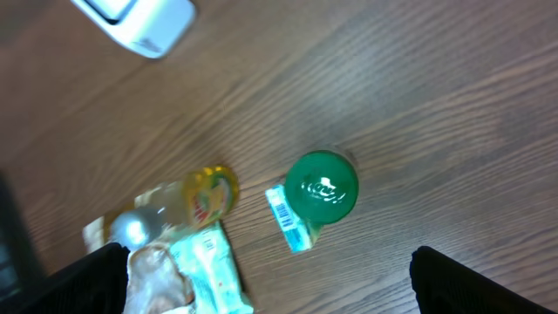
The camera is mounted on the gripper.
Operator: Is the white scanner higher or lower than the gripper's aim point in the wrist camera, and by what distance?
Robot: Up: 7.5 cm.
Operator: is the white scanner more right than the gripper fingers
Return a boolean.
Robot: False
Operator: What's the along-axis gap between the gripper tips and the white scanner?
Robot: 28.4 cm.
